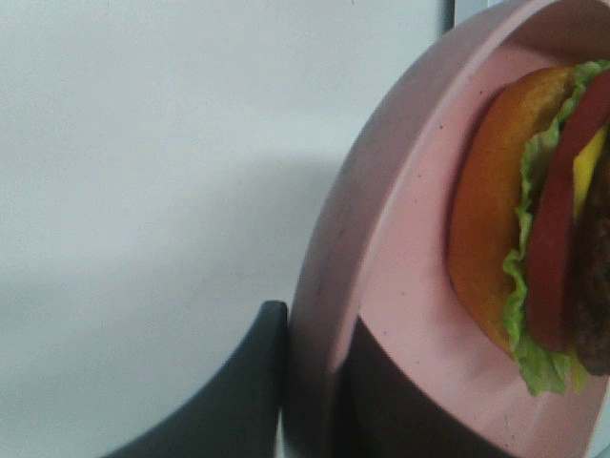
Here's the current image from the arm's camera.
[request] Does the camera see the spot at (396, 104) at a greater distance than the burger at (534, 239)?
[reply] No
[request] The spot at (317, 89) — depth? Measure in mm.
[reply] 321 millimeters
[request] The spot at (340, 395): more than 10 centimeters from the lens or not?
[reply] No
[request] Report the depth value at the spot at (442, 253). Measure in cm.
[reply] 15.2 centimeters
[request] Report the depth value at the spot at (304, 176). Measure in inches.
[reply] 12.6 inches
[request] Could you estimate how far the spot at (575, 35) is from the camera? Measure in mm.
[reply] 141 millimeters
